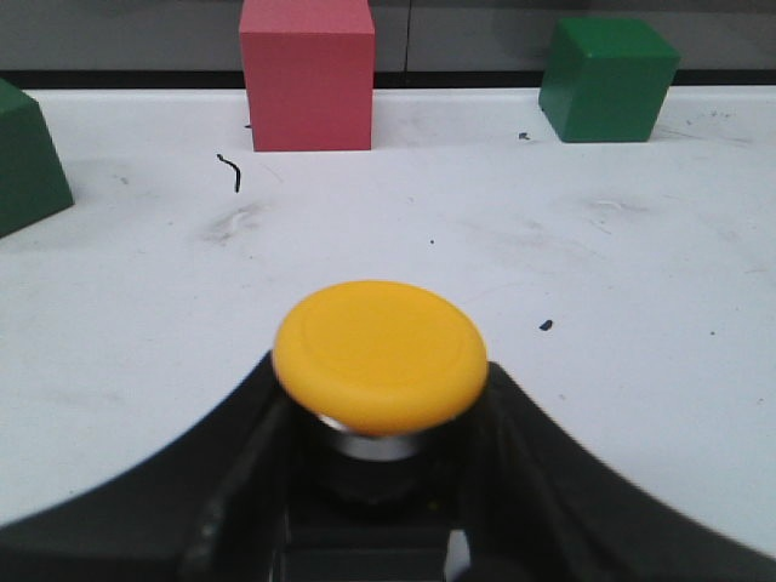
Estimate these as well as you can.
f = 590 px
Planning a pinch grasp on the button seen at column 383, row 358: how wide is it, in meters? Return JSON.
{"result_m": 0.037}
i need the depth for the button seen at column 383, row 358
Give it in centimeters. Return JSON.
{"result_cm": 10.0}
